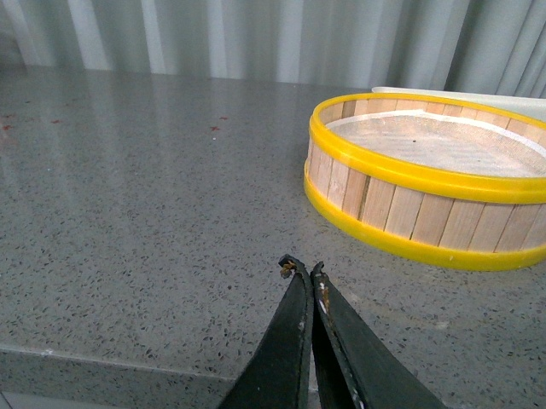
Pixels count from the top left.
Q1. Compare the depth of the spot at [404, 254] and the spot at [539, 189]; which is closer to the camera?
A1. spot at [539, 189]

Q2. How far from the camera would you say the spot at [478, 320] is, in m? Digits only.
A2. 0.189

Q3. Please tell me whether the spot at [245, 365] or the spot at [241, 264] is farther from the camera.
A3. spot at [241, 264]

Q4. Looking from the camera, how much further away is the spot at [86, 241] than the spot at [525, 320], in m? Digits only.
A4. 0.046

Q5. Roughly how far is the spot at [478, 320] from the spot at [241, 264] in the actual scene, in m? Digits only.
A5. 0.142

